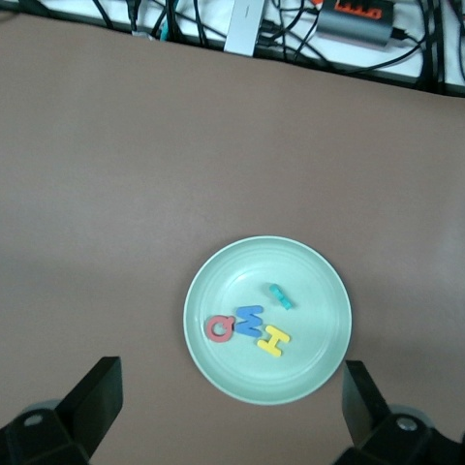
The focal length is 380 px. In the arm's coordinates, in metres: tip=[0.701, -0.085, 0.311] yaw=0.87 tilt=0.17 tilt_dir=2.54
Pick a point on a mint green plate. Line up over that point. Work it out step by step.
Mint green plate: pixel (235, 278)
Spot straight below the gripper: (253, 306)
Error right in the image ~ -0.021 m
Error up in the image ~ 0.034 m
Image right, in the arm's axes = (cos(yaw), sin(yaw)) = (cos(0.87), sin(0.87)) = (0.645, 0.764)
Image up, in the arm's axes = (-sin(yaw), cos(yaw)) = (-0.764, 0.645)
Move = error right * image right + error up * image up = -0.021 * (0.645, 0.764) + 0.034 * (-0.764, 0.645) = (-0.040, 0.006) m
New position = tip + move = (0.701, -0.085) + (-0.040, 0.006) = (0.661, -0.079) m
Length of the move = sqrt((-0.040)**2 + 0.006**2) = 0.040 m
Lined up already (within 0.02 m)? 0.040 >= 0.02, so no
